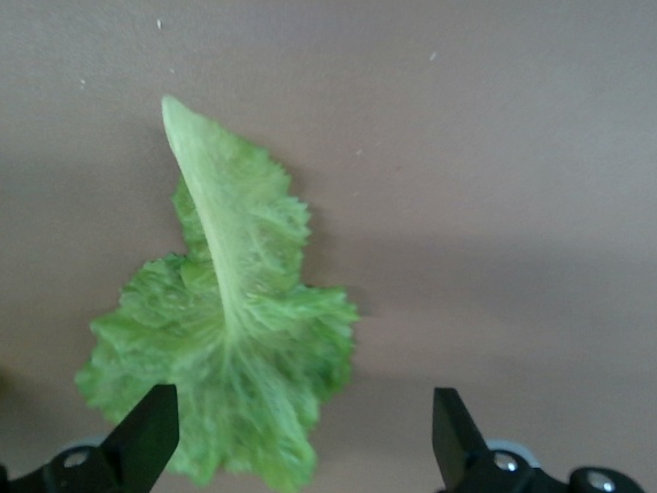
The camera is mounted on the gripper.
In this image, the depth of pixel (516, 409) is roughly 0.220 m.
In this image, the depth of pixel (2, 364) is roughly 0.207 m.
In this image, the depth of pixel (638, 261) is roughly 0.206 m.
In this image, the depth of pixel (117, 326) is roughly 0.191 m.
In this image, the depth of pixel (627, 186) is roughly 0.199 m.
